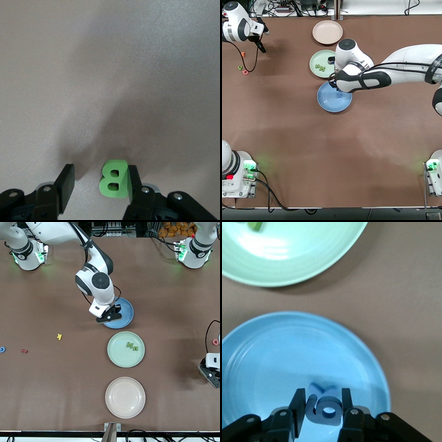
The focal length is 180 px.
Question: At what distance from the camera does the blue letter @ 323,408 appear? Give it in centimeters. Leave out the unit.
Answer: 15.1

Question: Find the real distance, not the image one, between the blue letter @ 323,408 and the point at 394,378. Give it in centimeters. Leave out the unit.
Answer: 9.6

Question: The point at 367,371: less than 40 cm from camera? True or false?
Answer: True.

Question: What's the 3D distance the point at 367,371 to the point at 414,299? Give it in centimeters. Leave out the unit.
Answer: 9.4

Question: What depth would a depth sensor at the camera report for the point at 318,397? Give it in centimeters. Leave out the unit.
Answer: 19.6

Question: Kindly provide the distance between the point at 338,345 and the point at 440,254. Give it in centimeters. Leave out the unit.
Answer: 14.3

